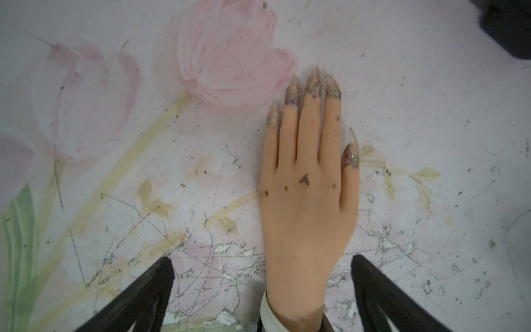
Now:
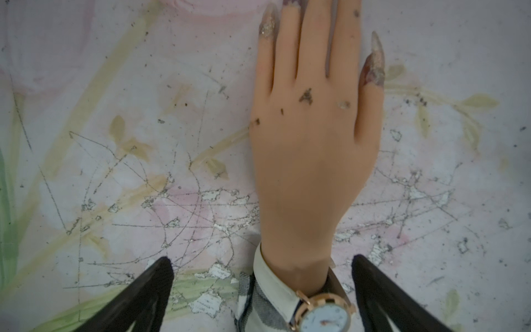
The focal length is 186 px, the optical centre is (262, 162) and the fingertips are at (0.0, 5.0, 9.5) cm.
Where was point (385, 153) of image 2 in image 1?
[363, 212]
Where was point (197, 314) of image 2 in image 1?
out of view
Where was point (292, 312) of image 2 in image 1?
out of view
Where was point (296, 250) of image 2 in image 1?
[297, 300]
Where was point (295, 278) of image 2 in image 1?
[299, 327]
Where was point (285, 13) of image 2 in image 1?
[286, 111]
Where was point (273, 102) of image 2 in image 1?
[278, 177]
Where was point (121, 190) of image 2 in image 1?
[142, 244]
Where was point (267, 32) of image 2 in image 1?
[273, 124]
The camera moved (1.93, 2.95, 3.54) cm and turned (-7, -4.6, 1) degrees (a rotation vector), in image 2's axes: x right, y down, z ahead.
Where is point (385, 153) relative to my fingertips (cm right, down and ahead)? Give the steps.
Match in image 1: (363, 212)
Lens distortion: small, but non-square pixels can throw off triangulation
Depth by eye ≈ 15.1 cm
Right of the camera = (x - centre x) · depth / focal length = (385 - 262) · 15.1 / 186 = 10.0 cm
Down from the camera = (y - centre y) · depth / focal length = (153 - 162) · 15.1 / 186 = -0.7 cm
From the fingertips = (right, down, depth) - fingertips = (10.0, -0.7, 15.1) - (0.0, 5.0, 9.5) = (10.0, -5.7, 5.6) cm
Between the fingers? no
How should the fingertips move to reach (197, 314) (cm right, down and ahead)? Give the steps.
Match in image 1: out of view, so can't triangulate
Depth by eye ≈ 16.2 cm
Right of the camera ≈ -5.7 cm
Down from the camera ≈ 12.4 cm
From the fingertips = (right, down, depth) - fingertips = (-5.7, 12.4, 16.2) - (0.0, 5.0, 9.5) = (-5.7, 7.4, 6.7) cm
Between the fingers? no
